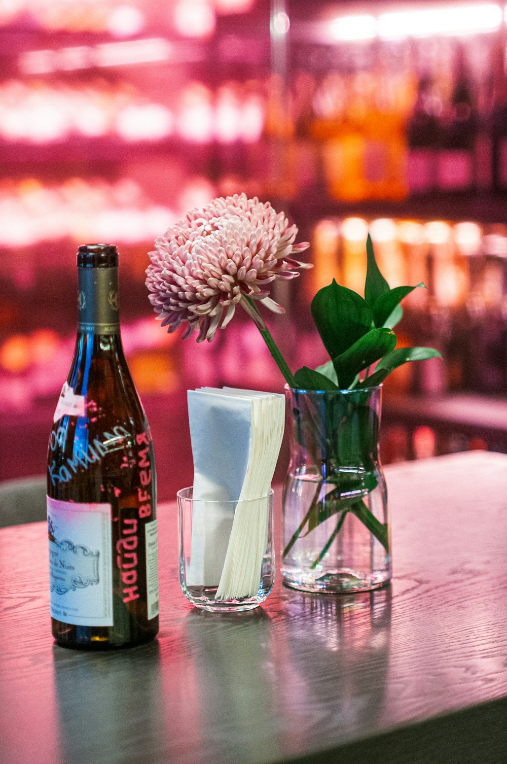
With the clear glass tumbler at [225, 552] set to zero depth, the blurred bottle on shelf at [459, 134] sits at 1.770m.
The range from the camera to the point at [459, 358] is 3.017m.
The wine bottle at [102, 482] is at a depth of 1.061m.
The photo places the pink chrysanthemum flower at [220, 264] at a depth of 1.092m.
The distance from the clear glass cylinder vase at [334, 493] to the point at [459, 358] is 1.890m.
Relative to the camera, the folded napkin stack at [232, 478] sits at a depth of 1.123m.
Of the point at [88, 163] and the clear glass cylinder vase at [334, 493], the more remote from the camera is the point at [88, 163].
The estimated depth of the point at [421, 625] from the camera is 1.113m.
